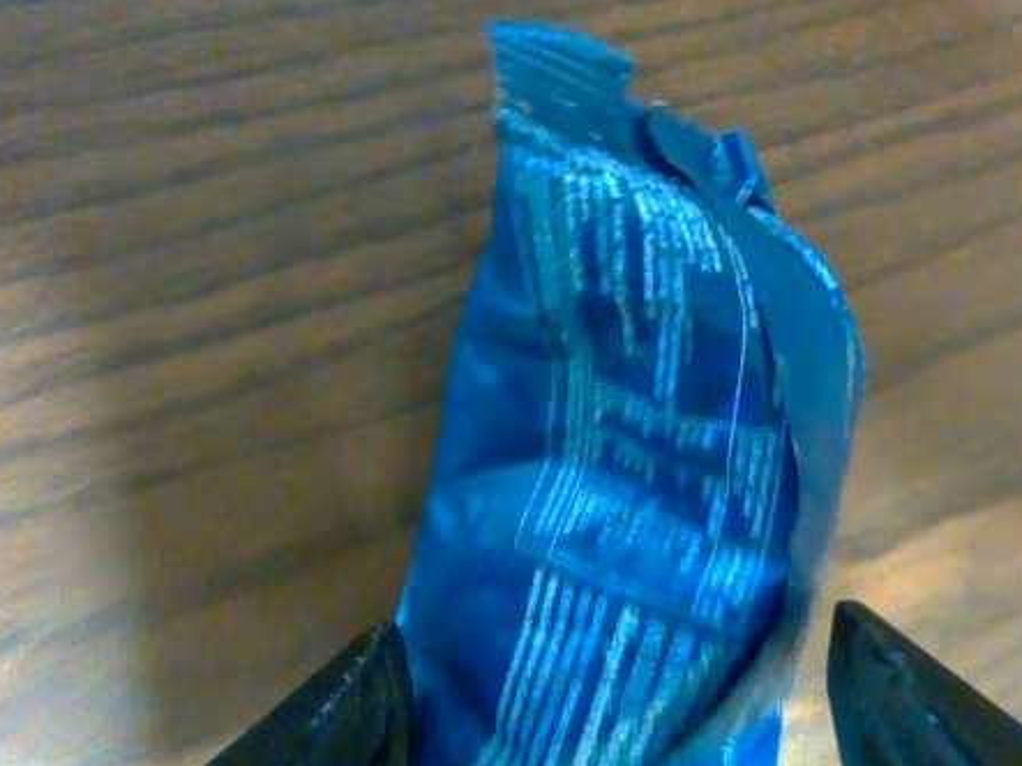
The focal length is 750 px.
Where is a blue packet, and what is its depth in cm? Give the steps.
Pixel: (656, 377)
Endpoints: (444, 420), (841, 483)
Size in the image = √((841 − 444)² + (483 − 420)²) = 402 px
True size ≈ 4.8 cm
Depth = focal length × true size / size in the image = 750 × 4.8 / 402 = 9.0 cm
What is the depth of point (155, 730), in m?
0.10
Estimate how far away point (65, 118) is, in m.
0.10
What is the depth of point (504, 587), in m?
0.08
